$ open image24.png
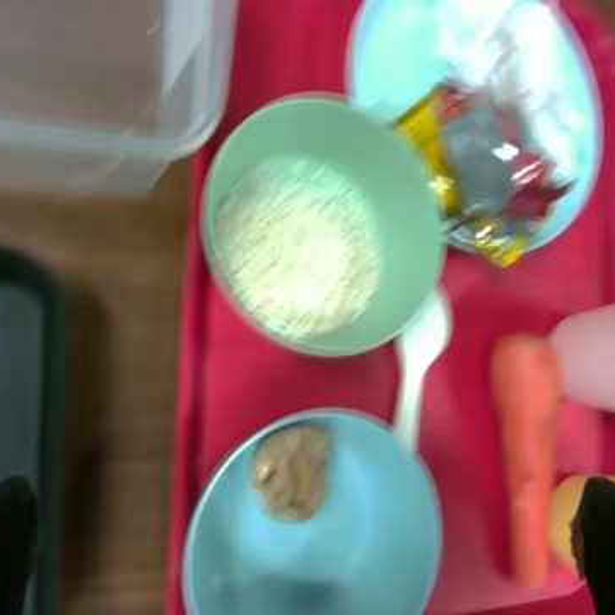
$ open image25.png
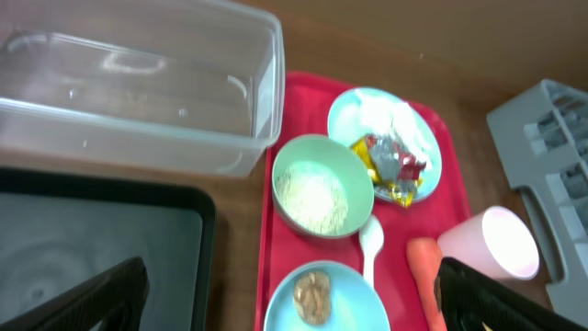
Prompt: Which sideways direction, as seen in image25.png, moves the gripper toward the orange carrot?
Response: Right.

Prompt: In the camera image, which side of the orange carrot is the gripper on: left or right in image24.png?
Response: Left.

